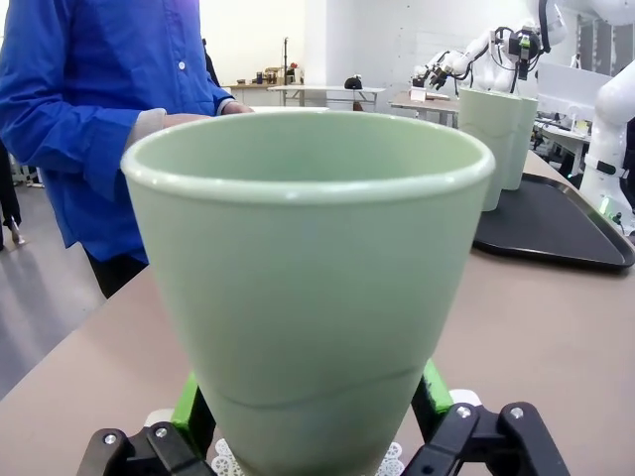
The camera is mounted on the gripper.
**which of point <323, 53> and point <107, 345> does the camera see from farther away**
Farther: point <323, 53>

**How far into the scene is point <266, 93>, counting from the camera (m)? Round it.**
Looks like 4.33 m.

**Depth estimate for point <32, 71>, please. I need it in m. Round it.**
0.34 m, roughly.

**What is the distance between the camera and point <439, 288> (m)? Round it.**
I'd say 0.07 m.

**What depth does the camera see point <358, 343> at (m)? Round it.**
Looks like 0.07 m.

